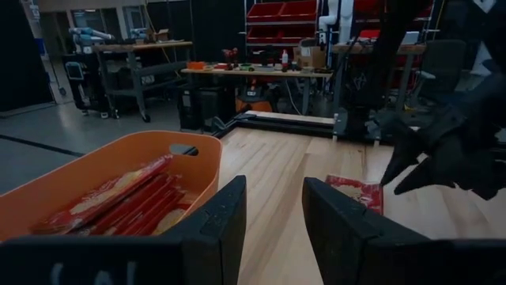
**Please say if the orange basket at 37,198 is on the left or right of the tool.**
Hmm, left.

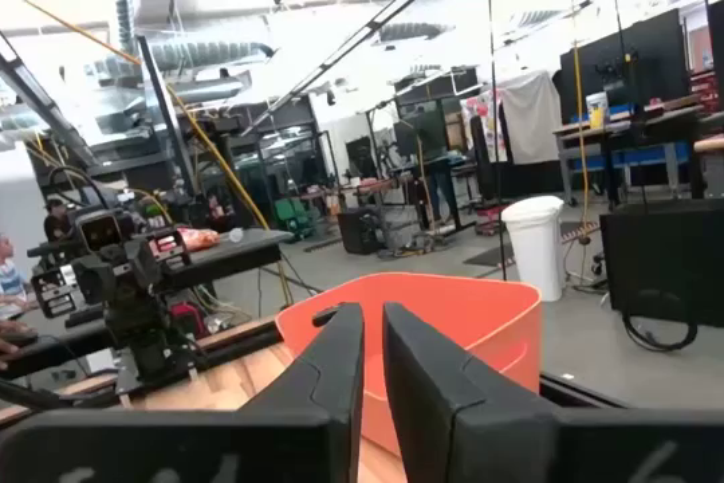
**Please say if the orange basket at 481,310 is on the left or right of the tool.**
Hmm, right.

